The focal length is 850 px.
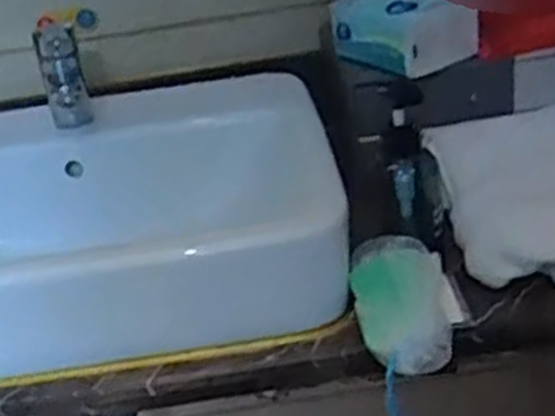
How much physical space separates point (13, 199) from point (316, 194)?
1.184ft

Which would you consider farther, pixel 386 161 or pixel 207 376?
pixel 386 161

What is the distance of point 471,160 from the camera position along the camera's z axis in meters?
0.810

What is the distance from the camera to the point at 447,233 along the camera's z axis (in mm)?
757

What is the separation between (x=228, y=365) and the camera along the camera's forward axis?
2.240 feet

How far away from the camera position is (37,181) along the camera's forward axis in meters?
0.944

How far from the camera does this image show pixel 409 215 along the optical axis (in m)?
0.755

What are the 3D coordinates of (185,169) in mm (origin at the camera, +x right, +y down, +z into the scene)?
(-103, -43, 952)

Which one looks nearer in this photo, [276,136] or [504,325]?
[504,325]

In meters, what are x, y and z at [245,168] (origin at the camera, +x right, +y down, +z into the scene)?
(-0.035, -0.043, 0.918)

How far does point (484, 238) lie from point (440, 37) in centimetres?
23.8

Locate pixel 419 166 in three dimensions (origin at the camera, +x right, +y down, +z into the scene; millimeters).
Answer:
(125, -36, 755)

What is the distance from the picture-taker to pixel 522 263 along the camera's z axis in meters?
0.709

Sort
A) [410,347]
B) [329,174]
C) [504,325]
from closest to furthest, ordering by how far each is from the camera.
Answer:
[410,347], [504,325], [329,174]

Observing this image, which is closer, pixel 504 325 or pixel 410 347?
pixel 410 347

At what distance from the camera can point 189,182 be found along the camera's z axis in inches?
37.66

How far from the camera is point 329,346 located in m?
0.687

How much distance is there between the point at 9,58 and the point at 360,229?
53.0 cm

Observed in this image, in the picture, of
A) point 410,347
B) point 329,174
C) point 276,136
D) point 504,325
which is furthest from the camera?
point 276,136

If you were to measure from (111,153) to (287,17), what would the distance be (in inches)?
12.23

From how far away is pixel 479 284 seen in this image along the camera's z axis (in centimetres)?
73.1

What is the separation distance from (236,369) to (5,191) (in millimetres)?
400

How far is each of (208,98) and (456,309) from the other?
41.2 centimetres
